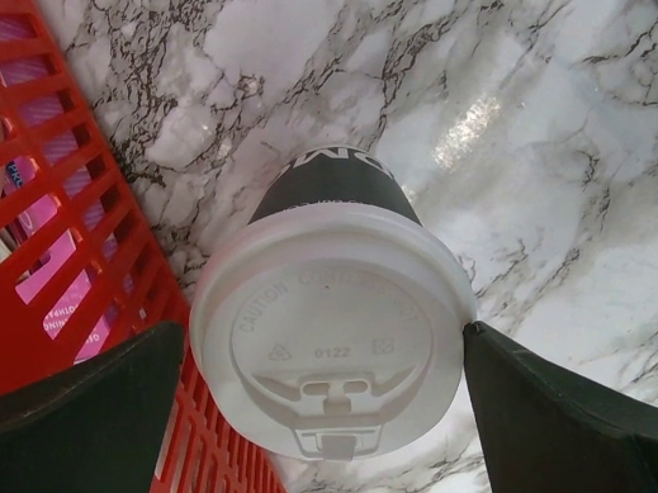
Distance of the white lid at x=332, y=342 from the lens?
A: 143 mm B: 283 mm
Answer: A
Distance of the spot at pixel x=633, y=51 from the lens?
A: 350 mm B: 207 mm C: 122 mm D: 72 mm
Answer: B
Distance of the spot at pixel x=407, y=404 from the lens?
A: 92 mm B: 56 mm C: 246 mm D: 150 mm
Answer: D
Distance of the spot at pixel x=576, y=336 from the lens?
A: 156 mm B: 85 mm C: 288 mm
Answer: C
